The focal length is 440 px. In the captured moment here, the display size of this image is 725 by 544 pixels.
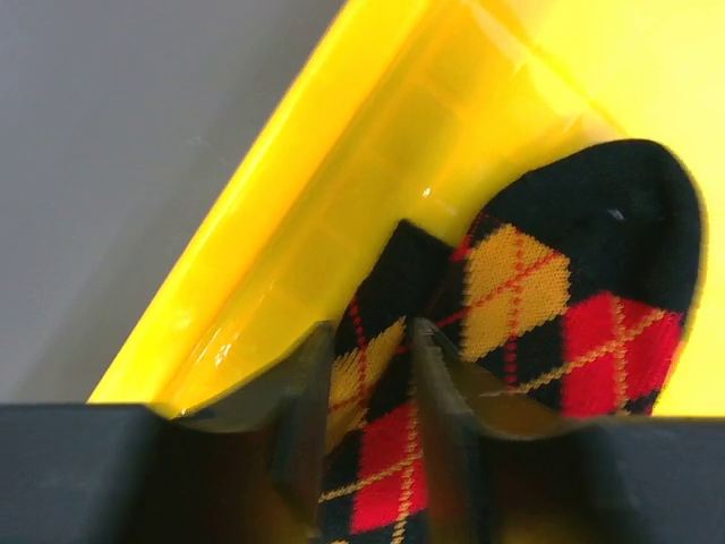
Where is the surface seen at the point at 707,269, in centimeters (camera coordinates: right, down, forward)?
(12.7, -0.1, 16.4)

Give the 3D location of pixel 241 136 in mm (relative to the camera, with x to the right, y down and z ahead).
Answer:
(-39, -42, 137)

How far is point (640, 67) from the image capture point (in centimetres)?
14.3

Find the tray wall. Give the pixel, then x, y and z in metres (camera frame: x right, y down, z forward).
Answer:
[374, 170], at (0.002, -0.033, 0.141)

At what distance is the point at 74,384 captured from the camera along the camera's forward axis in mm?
150

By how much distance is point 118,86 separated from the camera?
0.427 feet

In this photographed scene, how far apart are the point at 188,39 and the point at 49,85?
43mm

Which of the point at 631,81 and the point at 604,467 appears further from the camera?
the point at 631,81

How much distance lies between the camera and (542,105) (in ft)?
0.47

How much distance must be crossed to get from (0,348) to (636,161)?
21.5 cm

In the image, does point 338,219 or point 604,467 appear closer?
point 604,467

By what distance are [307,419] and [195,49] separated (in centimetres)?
11.2

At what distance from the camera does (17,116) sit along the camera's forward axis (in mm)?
129

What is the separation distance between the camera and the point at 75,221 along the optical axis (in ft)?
0.45

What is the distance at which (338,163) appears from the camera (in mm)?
139

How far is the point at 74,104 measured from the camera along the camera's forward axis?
130 mm

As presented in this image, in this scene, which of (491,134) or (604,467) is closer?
(604,467)
